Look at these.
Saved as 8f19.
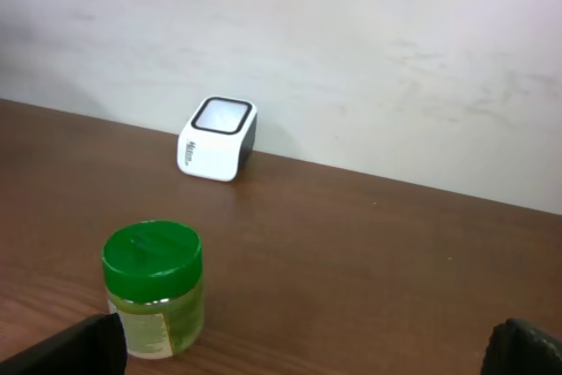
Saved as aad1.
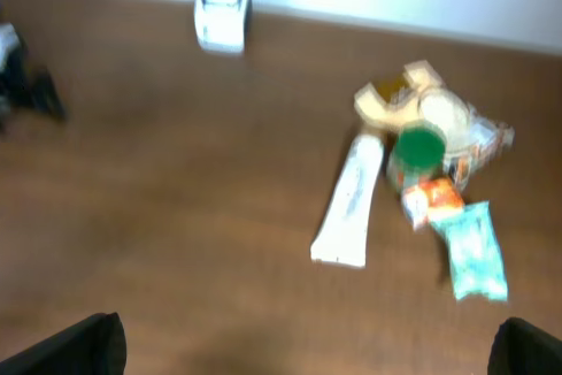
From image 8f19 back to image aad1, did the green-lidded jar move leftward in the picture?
no
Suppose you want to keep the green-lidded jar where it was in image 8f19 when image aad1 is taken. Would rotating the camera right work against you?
no
